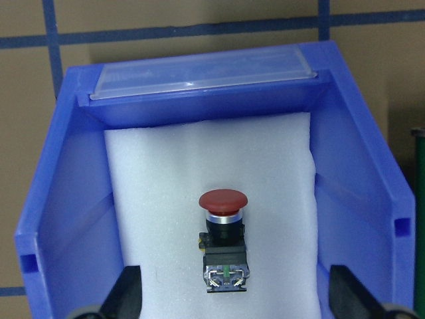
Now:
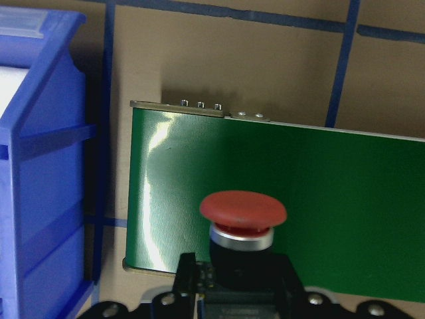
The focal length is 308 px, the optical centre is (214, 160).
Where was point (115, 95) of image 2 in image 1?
hidden
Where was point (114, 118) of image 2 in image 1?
hidden
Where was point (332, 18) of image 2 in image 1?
out of view
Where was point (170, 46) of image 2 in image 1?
[394, 61]
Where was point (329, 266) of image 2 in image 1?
out of view
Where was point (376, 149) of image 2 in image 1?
out of view
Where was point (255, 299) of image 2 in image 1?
moved
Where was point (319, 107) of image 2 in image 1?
out of view
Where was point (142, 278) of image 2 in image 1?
out of view
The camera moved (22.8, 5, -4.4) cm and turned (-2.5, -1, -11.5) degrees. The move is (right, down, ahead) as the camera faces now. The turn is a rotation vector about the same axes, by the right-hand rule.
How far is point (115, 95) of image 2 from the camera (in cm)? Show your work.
Match in image 1: hidden, so can't triangulate
Depth ~ 32.7 cm
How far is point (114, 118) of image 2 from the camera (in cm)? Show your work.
Match in image 1: hidden, so can't triangulate
Depth ~ 33.3 cm
